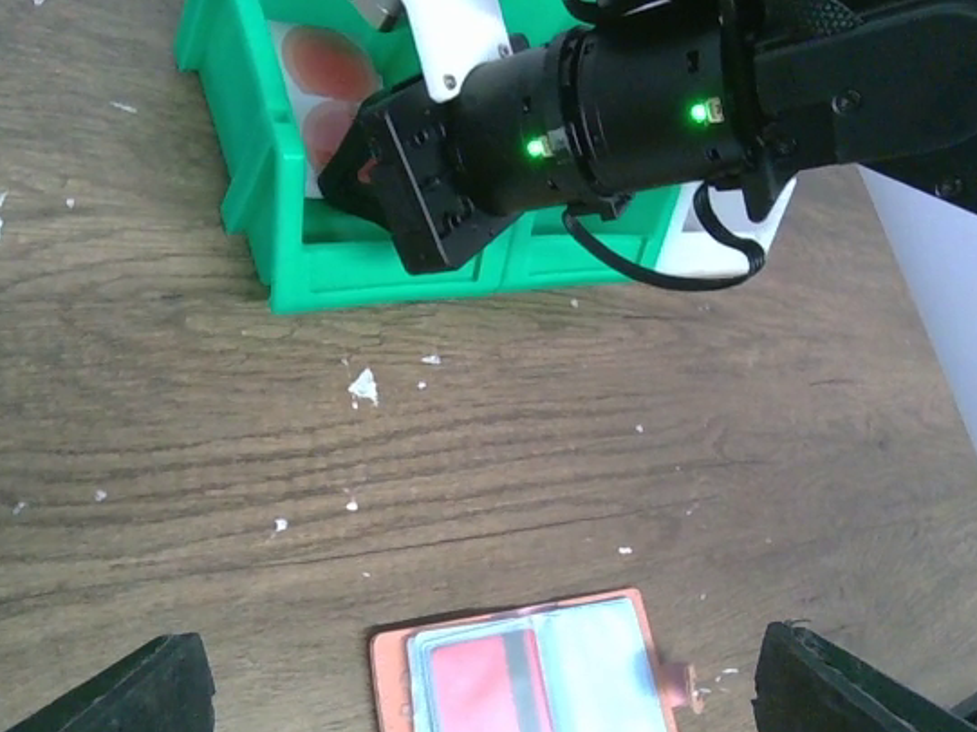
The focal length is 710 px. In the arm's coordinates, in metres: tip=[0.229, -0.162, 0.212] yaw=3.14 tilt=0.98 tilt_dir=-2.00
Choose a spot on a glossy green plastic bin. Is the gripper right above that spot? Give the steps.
Glossy green plastic bin: pixel (322, 259)
Going straight down, the gripper lands at: (192, 714)
Offset right in the picture: about 0.017 m
Offset up in the picture: about 0.175 m
Picture right, in the arm's axes = (cos(yaw), sin(yaw)) = (cos(3.14), sin(3.14)) = (-1.000, 0.002)
Picture up, in the arm's axes = (-sin(yaw), cos(yaw)) = (-0.002, -1.000)
Move = offset right * picture right + offset up * picture up = 0.017 * (-1.000, 0.002) + 0.175 * (-0.002, -1.000) = (-0.017, -0.175) m
Target = tip + move = (0.229, -0.162) + (-0.017, -0.175) = (0.212, -0.337) m
Length of the move = sqrt((-0.017)^2 + (-0.175)^2) = 0.176 m
Lined up (within 0.02 m)? 0.176 >= 0.02, so no
